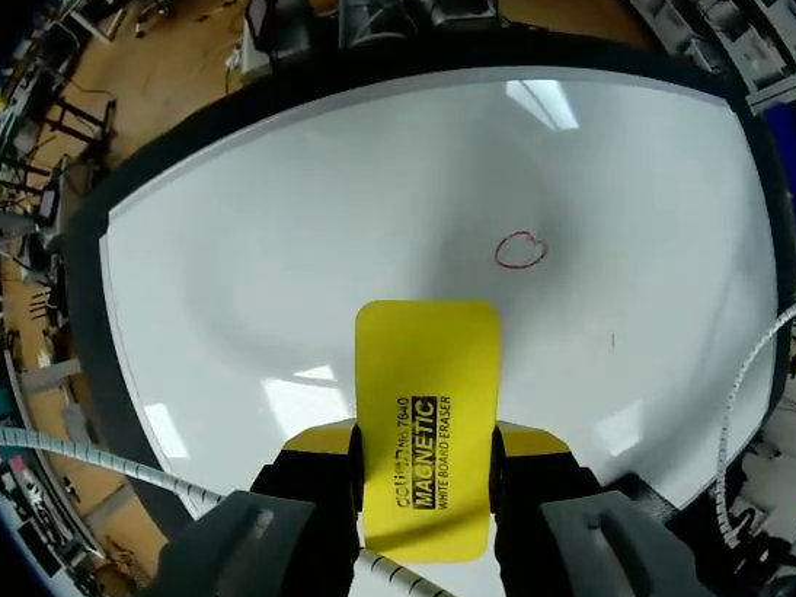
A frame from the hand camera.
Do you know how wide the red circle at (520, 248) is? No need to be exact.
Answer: 28 millimetres.
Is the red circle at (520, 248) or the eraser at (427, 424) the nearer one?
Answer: The eraser.
